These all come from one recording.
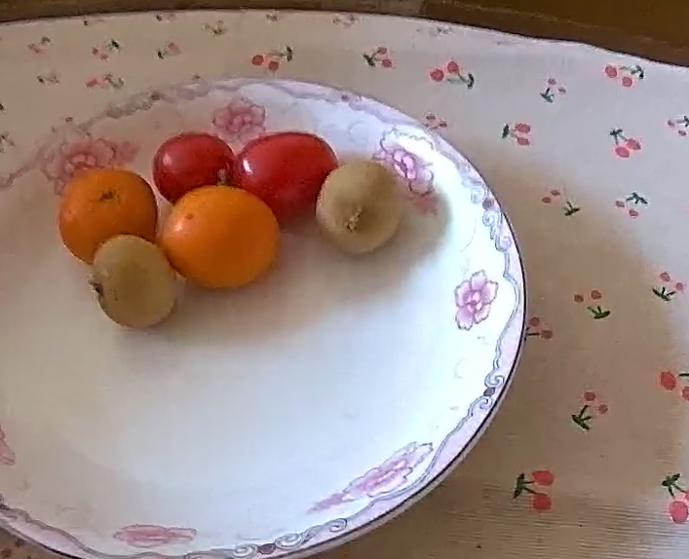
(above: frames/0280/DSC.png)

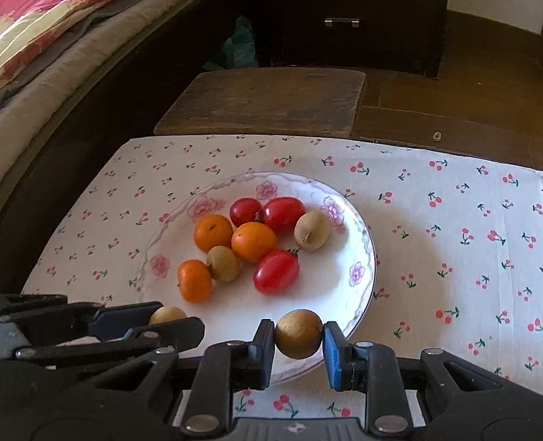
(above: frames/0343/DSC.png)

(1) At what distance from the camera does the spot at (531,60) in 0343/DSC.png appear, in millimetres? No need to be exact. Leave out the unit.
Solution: 826
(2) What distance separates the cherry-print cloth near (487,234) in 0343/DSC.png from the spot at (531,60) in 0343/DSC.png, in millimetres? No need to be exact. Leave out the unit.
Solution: 1200
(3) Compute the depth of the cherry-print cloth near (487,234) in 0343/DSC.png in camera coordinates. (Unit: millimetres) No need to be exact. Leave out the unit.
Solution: 236
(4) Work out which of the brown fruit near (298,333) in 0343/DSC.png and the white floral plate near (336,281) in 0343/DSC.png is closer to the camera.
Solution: brown fruit
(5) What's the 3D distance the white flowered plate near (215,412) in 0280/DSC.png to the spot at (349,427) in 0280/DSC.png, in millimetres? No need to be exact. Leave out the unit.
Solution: 40
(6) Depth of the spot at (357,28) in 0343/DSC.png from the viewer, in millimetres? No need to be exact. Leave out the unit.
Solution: 746
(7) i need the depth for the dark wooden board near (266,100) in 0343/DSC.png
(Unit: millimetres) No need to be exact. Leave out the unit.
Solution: 410
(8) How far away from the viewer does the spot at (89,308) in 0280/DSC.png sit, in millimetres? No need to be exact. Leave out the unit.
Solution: 233
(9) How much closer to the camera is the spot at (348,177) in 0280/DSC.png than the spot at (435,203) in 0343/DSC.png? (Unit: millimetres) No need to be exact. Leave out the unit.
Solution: 35
